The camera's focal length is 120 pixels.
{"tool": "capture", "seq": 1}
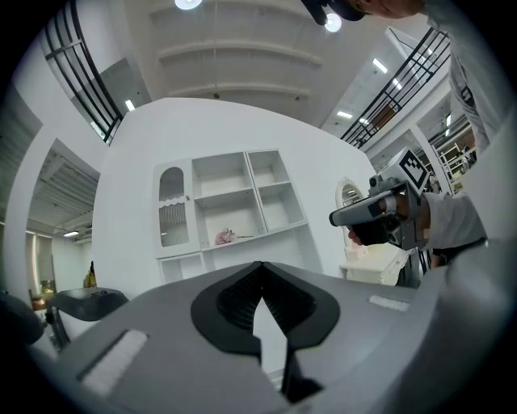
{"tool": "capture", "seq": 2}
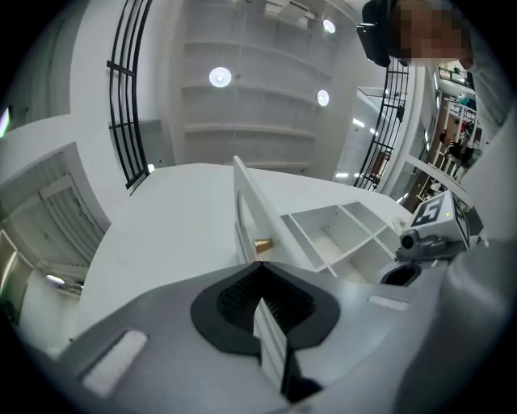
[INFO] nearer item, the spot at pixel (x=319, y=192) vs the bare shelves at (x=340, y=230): the bare shelves at (x=340, y=230)
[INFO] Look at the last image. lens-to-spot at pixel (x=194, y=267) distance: 55.0 cm
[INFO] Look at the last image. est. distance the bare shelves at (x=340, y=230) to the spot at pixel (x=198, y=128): 443.2 cm
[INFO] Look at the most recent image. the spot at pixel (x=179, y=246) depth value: 64.0 cm
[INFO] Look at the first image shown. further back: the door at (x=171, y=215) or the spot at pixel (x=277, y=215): the spot at pixel (x=277, y=215)
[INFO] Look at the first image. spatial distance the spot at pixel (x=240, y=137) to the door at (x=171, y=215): 102.1 cm
